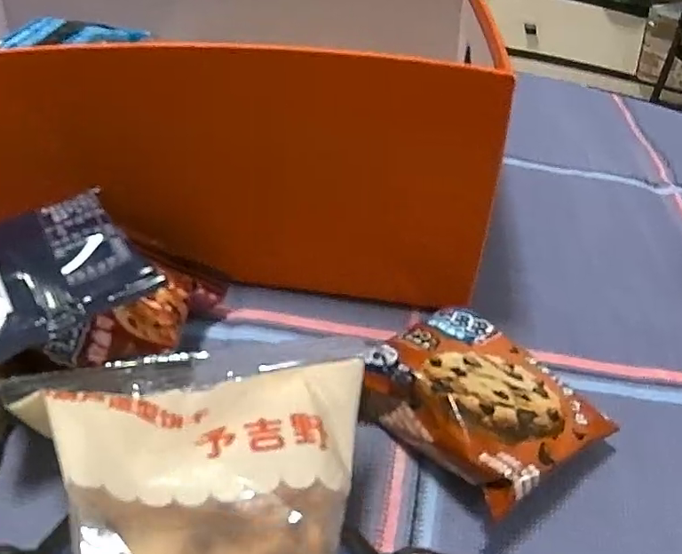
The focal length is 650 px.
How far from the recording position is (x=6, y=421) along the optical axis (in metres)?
0.198

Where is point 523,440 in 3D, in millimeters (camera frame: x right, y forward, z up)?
(55, 186, -46)

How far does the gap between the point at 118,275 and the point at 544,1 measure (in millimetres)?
1472

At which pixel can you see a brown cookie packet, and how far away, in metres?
(488,402), 0.195 metres

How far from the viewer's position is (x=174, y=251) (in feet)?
0.847

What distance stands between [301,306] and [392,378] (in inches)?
2.63

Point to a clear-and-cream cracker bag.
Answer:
[209,491]

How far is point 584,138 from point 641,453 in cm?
25.8

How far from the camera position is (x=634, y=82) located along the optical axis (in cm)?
146.5

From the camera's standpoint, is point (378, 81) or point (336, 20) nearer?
point (378, 81)

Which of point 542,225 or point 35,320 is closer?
point 35,320

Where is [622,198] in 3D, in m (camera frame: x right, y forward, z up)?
(0.165, 0.360, 0.049)

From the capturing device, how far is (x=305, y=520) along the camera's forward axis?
0.119 metres

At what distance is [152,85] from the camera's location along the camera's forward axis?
0.213m

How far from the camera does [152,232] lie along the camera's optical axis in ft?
0.832

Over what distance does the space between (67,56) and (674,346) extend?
26.7cm

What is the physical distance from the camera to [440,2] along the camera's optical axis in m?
0.342

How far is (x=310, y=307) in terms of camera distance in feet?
0.860

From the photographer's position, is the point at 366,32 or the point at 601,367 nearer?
the point at 601,367

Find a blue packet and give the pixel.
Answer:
(71, 31)
